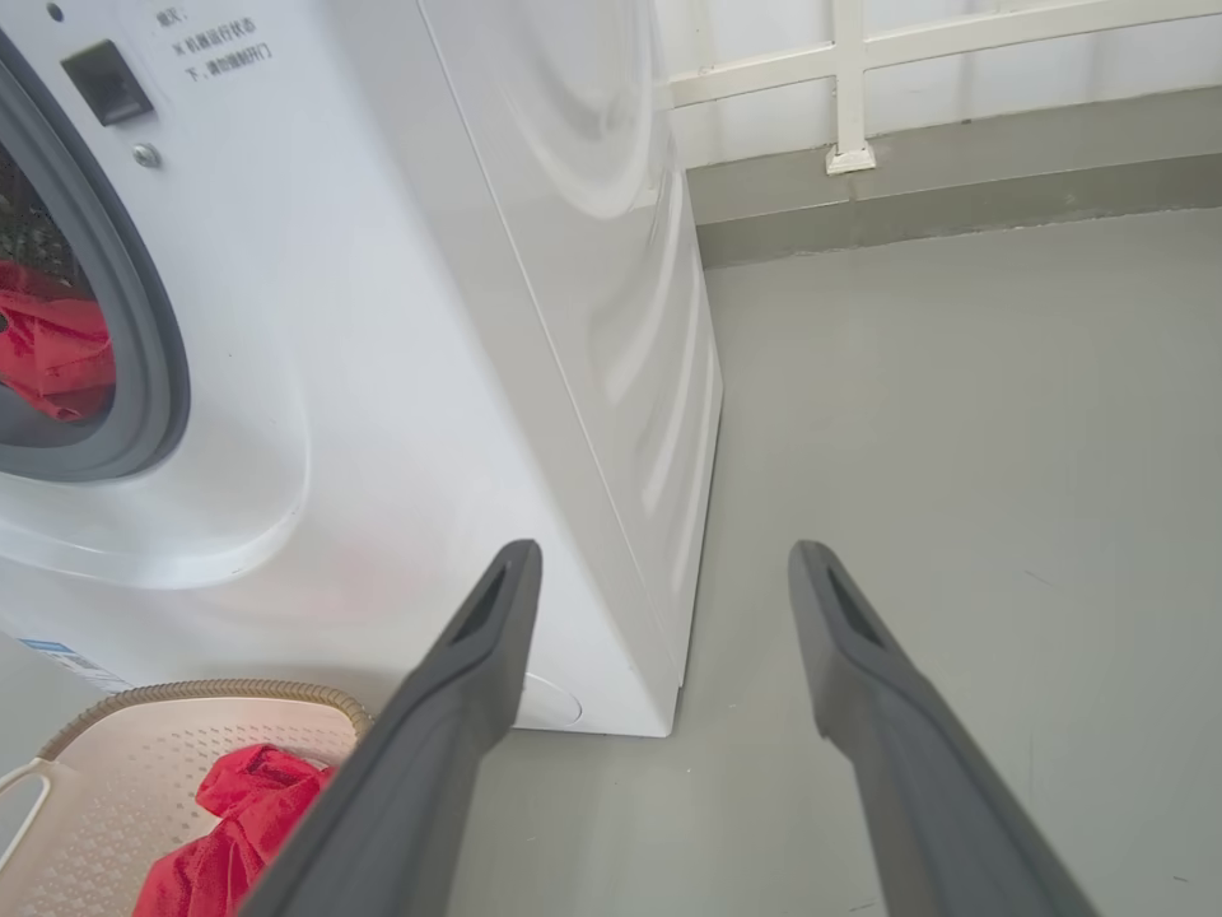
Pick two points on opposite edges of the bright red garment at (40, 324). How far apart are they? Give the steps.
Physical size ≈ 6.8 cm
Edge pixels: (6, 383), (63, 285)
Size in pixels = sqrt((63 - 6)^2 + (383 - 285)^2) = 113 px
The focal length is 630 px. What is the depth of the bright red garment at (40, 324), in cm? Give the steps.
Depth = focal length * physical size / size in pixels = 630 * 6.8 / 113 = 37.9 cm
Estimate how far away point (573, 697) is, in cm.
40.8
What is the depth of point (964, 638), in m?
0.454
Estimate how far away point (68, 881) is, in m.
0.416
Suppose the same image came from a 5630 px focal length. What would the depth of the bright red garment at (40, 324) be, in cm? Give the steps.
Depth = focal length * physical size / size in pixels = 5630 * 6.8 / 113 = 338.8 cm
